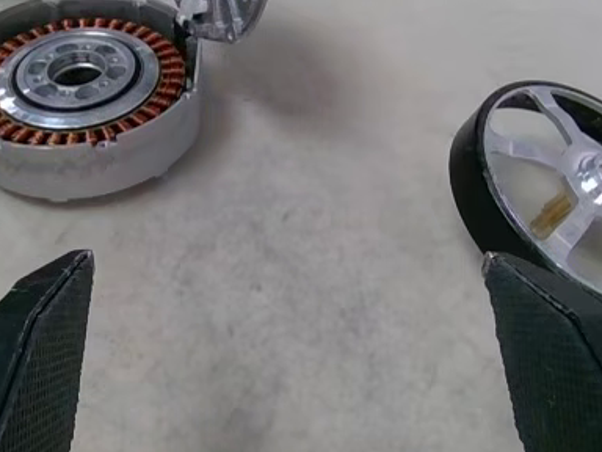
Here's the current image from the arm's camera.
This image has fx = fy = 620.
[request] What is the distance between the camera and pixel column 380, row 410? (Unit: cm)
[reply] ~14.7 centimeters
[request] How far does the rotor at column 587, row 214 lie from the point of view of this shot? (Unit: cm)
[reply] ~16.1 centimeters
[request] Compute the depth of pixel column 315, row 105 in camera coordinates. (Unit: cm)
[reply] ~21.6 centimeters
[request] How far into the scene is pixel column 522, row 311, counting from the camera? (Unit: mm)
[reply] ~96 millimeters
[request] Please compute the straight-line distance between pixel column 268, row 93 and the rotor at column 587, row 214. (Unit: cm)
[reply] ~10.9 centimeters
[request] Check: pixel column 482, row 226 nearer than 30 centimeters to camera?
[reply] yes
